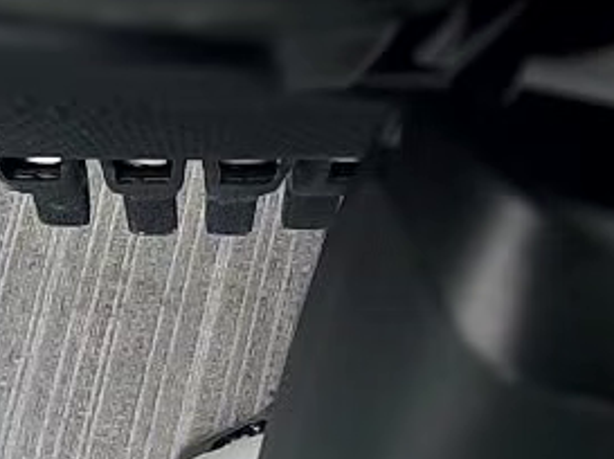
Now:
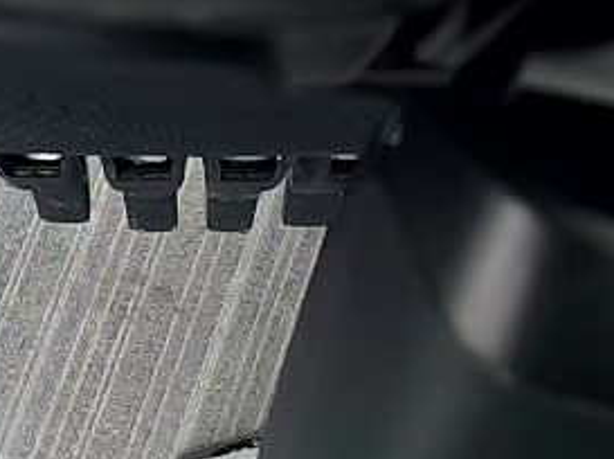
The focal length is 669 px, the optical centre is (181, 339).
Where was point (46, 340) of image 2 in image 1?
[34, 348]
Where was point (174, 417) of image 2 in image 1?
[171, 411]
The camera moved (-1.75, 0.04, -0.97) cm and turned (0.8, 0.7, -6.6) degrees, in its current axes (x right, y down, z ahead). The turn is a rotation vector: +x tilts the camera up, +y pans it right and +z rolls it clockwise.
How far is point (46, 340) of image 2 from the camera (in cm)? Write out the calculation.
Match in image 1: (34, 348)
Lens distortion: small
Corrected for the turn = (34, 348) rotated by (-0.8, -0.7, 6.6) degrees = (25, 340)
Disparity in x = 25 - 46 = -21 px
Pixels from centre = 25 - 181 = -156 px
Depth = (focal length * move right - pixels from centre * move ahead) / disparity = (669 * (-1.75) - (-156) * (-0.97)) / (-21) = (-1170.75 - 151.32) / (-21) = -1322.07 / (-21) = 63.0 cm
